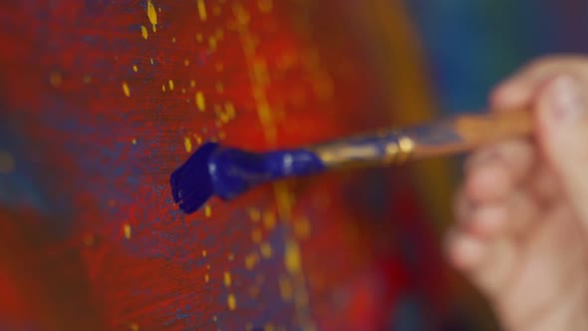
Q: Let's figure out how wide the wooden brush handle located at (424, 140) is. Answer in centimetres. Roughly is fine. Return JSON.
A: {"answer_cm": 1}
Q: Depth check: which is nearer the camera, the paintbrush or the brush bristle? Return JSON.
A: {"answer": "brush bristle"}
Q: What's the z-distance of the wooden brush handle located at (424, 140) from the camera, in centimetres? Roughly is fine. Return JSON.
A: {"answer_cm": 32}
